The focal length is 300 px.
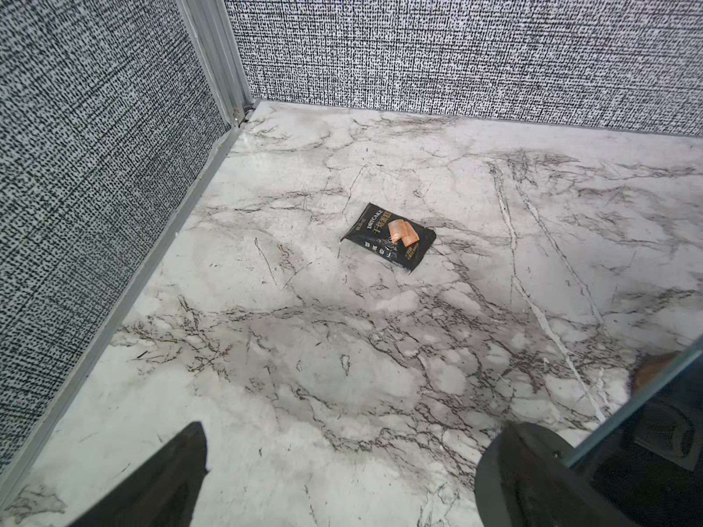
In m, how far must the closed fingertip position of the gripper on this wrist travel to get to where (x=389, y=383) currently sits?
0.14

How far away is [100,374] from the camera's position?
0.772 ft

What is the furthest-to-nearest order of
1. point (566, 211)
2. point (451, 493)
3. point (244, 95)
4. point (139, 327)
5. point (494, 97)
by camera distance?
1. point (244, 95)
2. point (494, 97)
3. point (566, 211)
4. point (139, 327)
5. point (451, 493)

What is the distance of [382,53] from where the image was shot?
400 millimetres

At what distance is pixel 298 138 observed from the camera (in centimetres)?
38.7

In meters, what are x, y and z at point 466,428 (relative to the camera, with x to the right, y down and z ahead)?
(0.082, 0.111, 0.210)

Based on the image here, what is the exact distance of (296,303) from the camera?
0.26 m

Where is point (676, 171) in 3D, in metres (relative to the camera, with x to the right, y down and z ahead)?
(0.365, -0.097, 0.338)

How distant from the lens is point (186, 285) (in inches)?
10.87

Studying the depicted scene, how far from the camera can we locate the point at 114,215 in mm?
317

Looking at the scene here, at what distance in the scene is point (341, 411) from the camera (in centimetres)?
21.7

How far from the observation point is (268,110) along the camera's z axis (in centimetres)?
42.1

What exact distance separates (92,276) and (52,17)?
211 mm

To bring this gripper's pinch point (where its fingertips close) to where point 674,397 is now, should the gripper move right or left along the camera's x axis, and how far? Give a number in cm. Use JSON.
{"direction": "right", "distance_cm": 12.4}

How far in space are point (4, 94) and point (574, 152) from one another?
547 mm

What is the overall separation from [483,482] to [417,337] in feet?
0.32

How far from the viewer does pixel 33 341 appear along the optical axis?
255mm

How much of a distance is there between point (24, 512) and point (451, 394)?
30.2cm

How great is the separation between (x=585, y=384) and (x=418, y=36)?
39.8 cm

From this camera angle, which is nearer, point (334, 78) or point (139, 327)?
point (139, 327)

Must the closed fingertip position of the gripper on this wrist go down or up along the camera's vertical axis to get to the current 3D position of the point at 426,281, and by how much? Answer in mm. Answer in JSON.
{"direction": "up", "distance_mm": 36}

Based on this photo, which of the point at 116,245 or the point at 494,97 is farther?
the point at 494,97

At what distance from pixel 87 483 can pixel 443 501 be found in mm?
242

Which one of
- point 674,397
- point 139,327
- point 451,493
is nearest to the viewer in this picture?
point 674,397

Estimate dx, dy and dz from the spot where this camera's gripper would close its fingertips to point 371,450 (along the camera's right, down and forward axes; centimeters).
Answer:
(1.6, 7.1, 11.0)

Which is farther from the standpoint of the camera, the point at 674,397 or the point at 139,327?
the point at 139,327

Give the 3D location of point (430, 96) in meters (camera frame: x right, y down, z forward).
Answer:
(0.112, -0.222, 0.425)
